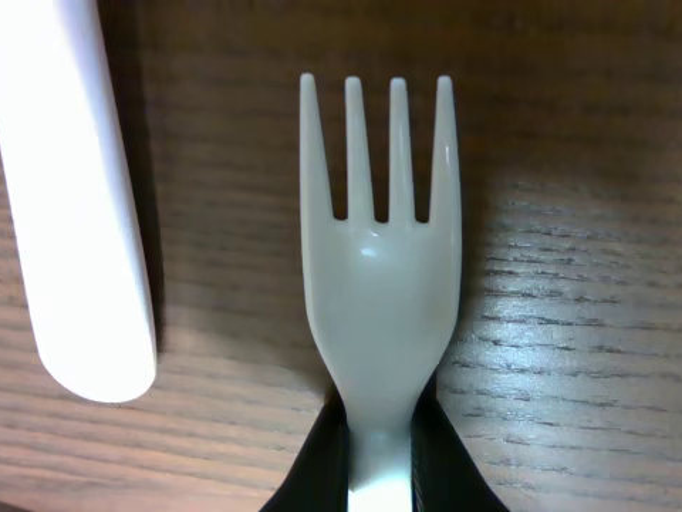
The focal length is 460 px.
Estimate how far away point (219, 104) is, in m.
0.069
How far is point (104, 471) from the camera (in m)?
0.114
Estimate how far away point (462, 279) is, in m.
0.081
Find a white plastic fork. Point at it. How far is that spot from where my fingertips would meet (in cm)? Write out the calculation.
Where the fingertips would meet: at (391, 420), depth ≈ 9.5 cm
White plastic fork: at (380, 268), depth ≈ 7.8 cm
Forward = object depth − fingertip depth = 7.8 − 9.5 = -1.7 cm
Right of the fingertips ≈ -0.2 cm
Down from the fingertips ≈ -3.2 cm
Total distance = √(forward² + right² + down²) = √((-1.7)² + (-0.2)² + (-3.2)²) = 3.6 cm
